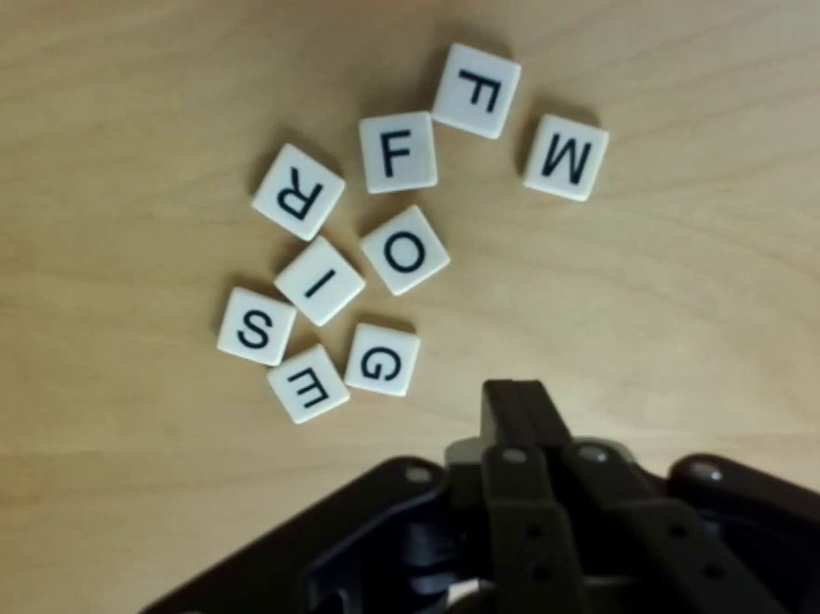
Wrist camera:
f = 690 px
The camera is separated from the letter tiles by 18.8 cm.
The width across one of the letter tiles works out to 1.9 cm.
